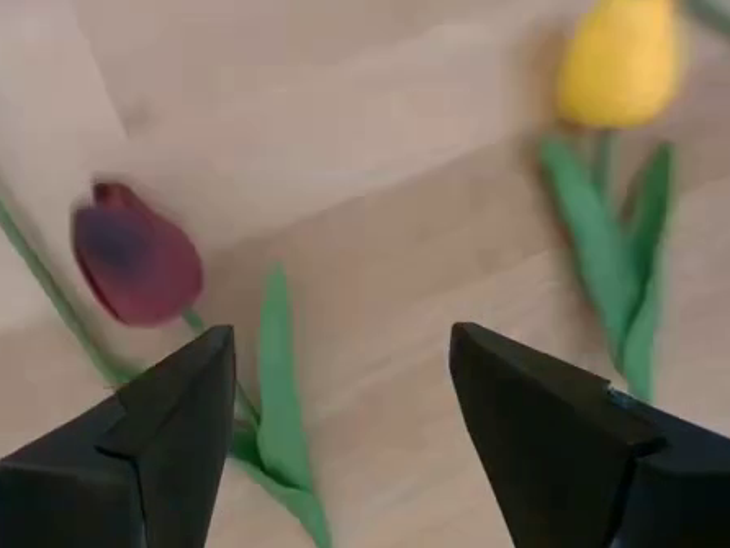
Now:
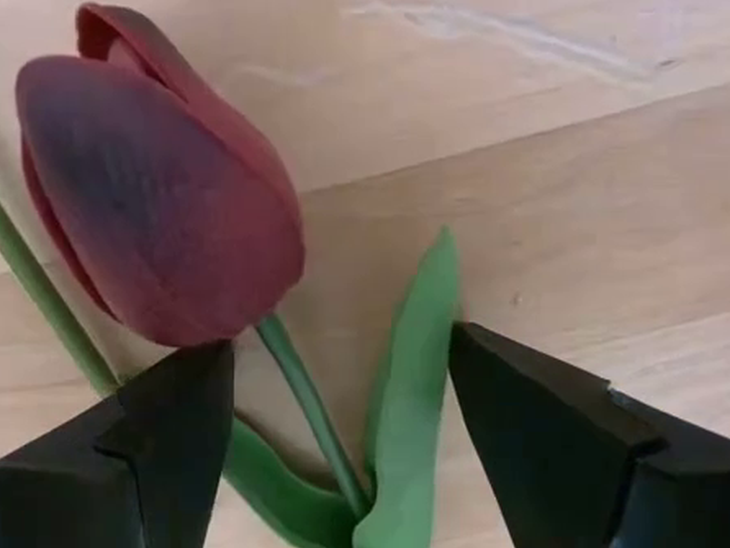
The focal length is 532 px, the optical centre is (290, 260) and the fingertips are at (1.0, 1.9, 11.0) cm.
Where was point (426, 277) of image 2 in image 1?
[271, 290]
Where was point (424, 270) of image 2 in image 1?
[270, 286]
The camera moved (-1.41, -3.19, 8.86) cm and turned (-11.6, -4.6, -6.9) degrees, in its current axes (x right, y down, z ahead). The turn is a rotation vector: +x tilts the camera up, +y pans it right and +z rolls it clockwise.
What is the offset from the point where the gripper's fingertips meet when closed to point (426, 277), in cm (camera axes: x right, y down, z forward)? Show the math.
In image 1: (271, 290)
Lens distortion: small
Corrected for the turn = (271, 290) rotated by (11.6, 4.6, 6.9) degrees = (317, 182)
Disparity in x = 317 - 426 = -109 px
Pixels from centre = 317 - 290 = 27 px
Depth = (focal length × move right - pixels from centre × move ahead) / disparity = (532 × (-1.41) - 27 × 8.86) / (-109) = (-750.12 - 239.22) / (-109) = -989.34 / (-109) = 9.1 cm
Right of the camera = (x - centre x) × depth / focal length = (426 - 290) × 9.1 / 532 = 2.3 cm
Down from the camera = (y - centre y) × depth / focal length = (277 - 260) × 9.1 / 532 = 0.3 cm
Offset = (right, down, depth) - fingertips = (2.3, 0.3, 9.1) - (1.0, 1.9, 11.0) = (1.3, -1.6, -1.9) cm
Between the fingers? no
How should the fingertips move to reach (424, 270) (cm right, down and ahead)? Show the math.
In image 1: (270, 286)
Lens distortion: small
Corrected for the turn = (270, 286) rotated by (11.6, 4.6, 6.9) degrees = (316, 178)
Disparity in x = 316 - 424 = -108 px
Pixels from centre = 316 - 290 = 26 px
Depth = (focal length × move right - pixels from centre × move ahead) / disparity = (532 × (-1.41) - 26 × 8.86) / (-108) = (-750.12 - 230.36) / (-108) = -980.48 / (-108) = 9.1 cm
Right of the camera = (x - centre x) × depth / focal length = (424 - 290) × 9.1 / 532 = 2.3 cm
Down from the camera = (y - centre y) × depth / focal length = (270 - 260) × 9.1 / 532 = 0.2 cm
Offset = (right, down, depth) - fingertips = (2.3, 0.2, 9.1) - (1.0, 1.9, 11.0) = (1.3, -1.7, -1.9) cm
Between the fingers? no
